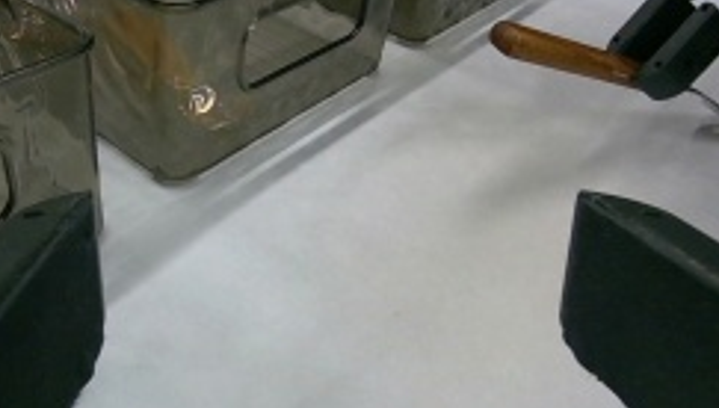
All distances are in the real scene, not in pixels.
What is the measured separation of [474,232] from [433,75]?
12.2 centimetres

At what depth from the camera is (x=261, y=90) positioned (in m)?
0.259

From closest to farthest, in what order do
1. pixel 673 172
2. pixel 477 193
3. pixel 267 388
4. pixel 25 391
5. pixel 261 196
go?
pixel 25 391 → pixel 267 388 → pixel 261 196 → pixel 477 193 → pixel 673 172

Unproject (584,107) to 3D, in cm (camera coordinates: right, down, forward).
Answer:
(11.6, -5.1, 35.1)

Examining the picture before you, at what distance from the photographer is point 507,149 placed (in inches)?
12.18

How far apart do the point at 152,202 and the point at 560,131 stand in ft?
0.664

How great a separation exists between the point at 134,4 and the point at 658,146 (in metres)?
0.258

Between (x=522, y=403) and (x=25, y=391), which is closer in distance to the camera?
(x=25, y=391)

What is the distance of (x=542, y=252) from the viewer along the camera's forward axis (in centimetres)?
25.8

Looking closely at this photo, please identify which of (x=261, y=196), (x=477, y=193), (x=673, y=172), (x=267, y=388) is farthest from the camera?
(x=673, y=172)

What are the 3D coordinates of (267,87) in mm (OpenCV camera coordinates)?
(-38, -48, 262)

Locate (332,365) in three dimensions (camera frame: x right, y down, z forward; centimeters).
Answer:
(-0.9, 5.0, 20.0)

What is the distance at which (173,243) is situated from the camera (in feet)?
0.739

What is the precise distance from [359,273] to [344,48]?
4.66 inches

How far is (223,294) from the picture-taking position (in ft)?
0.699

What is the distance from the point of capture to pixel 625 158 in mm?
321

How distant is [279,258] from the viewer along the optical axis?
9.04 inches

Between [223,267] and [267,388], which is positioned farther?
[223,267]

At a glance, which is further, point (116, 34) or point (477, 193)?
point (477, 193)

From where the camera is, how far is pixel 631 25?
29.9cm

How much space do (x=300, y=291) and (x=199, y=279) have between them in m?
0.035

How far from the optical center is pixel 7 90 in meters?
0.155

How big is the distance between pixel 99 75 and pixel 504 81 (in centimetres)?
21.7
